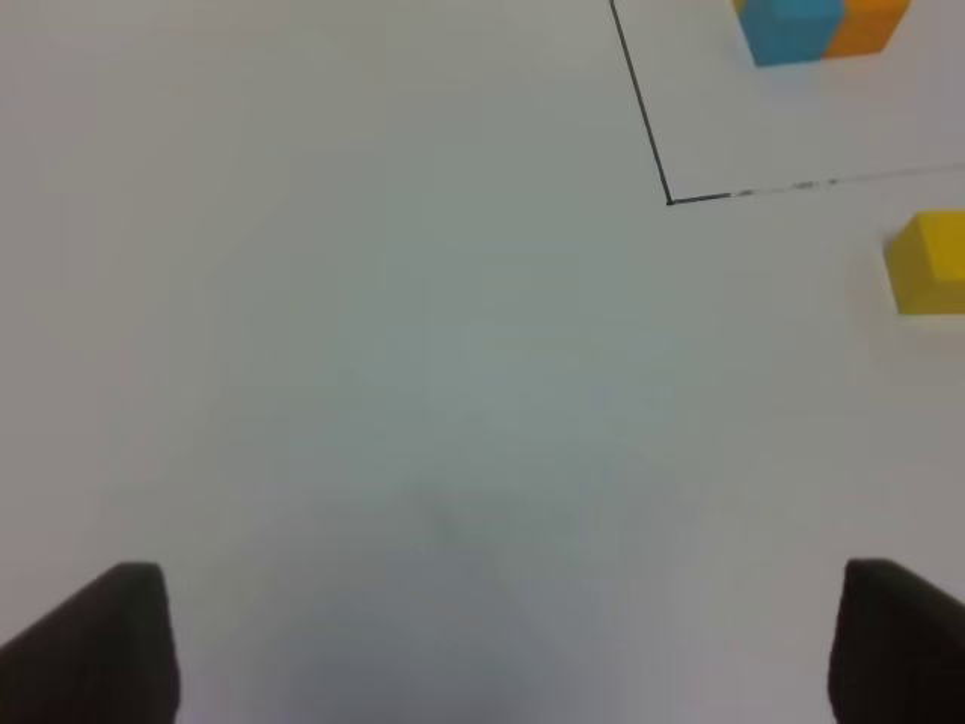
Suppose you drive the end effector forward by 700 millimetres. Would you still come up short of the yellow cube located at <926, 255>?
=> no
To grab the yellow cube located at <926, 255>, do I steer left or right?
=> right
